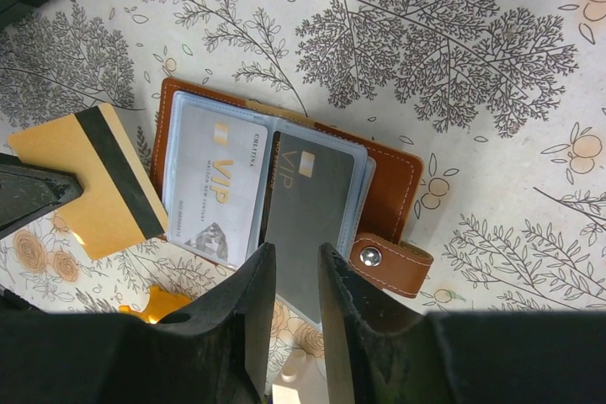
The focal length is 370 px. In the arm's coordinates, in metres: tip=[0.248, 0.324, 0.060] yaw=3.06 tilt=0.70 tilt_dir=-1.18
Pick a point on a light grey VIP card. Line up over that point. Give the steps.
Light grey VIP card: at (221, 140)
Where the gripper would land: (317, 230)
Error right in the picture ≈ -0.060 m
Error up in the picture ≈ 0.039 m
Picture right, in the arm's axes = (cos(yaw), sin(yaw)) = (cos(3.06), sin(3.06)) = (-0.997, 0.082)
Picture up, in the arm's axes = (-sin(yaw), cos(yaw)) = (-0.082, -0.997)
Move = error right × picture right + error up × picture up = -0.060 × (-0.997, 0.082) + 0.039 × (-0.082, -0.997) = (0.057, -0.044) m
New position = tip + move = (0.248, 0.324) + (0.057, -0.044) = (0.305, 0.280) m
Distance to move = √(0.057² + (-0.044)²) = 0.072 m
Lined up to begin with (within 0.02 m)? 0.072 ≥ 0.02, so no
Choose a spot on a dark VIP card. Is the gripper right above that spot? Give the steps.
Dark VIP card: at (310, 167)
Where the gripper would land: (317, 230)
Error right in the picture ≈ -0.005 m
Error up in the picture ≈ 0.029 m
Picture right, in the arm's axes = (cos(yaw), sin(yaw)) = (cos(3.06), sin(3.06)) = (-0.997, 0.082)
Picture up, in the arm's axes = (-sin(yaw), cos(yaw)) = (-0.082, -0.997)
Move = error right × picture right + error up × picture up = -0.005 × (-0.997, 0.082) + 0.029 × (-0.082, -0.997) = (0.003, -0.029) m
New position = tip + move = (0.248, 0.324) + (0.003, -0.029) = (0.251, 0.295) m
Distance to move = √(0.003² + (-0.029)²) = 0.029 m
Lined up (within 0.02 m)? 0.029 ≥ 0.02, so no
